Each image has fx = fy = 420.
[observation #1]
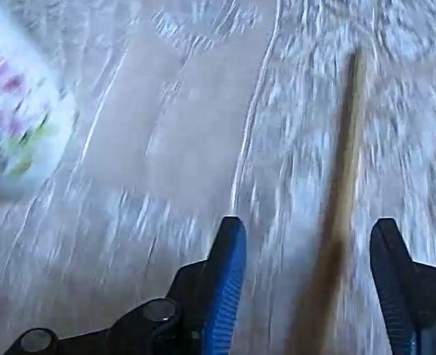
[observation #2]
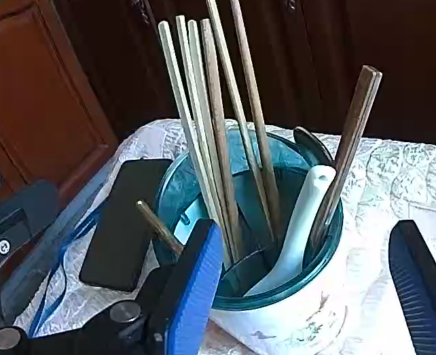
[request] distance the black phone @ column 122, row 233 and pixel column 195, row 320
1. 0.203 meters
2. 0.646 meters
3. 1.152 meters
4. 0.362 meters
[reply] 4
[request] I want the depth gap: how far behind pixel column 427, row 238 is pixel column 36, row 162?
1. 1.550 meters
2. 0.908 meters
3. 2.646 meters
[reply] 2
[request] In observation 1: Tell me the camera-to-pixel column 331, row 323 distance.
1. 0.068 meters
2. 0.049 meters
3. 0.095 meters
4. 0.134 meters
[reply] 4
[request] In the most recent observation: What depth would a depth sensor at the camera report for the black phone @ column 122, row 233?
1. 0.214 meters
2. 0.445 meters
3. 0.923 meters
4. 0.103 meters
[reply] 2
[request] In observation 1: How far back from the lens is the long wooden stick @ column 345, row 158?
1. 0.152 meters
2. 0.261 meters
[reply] 1
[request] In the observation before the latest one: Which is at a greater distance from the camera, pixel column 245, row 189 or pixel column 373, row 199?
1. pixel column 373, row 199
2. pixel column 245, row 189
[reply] 2
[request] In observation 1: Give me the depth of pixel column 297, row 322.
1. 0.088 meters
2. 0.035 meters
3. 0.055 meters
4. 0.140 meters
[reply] 4
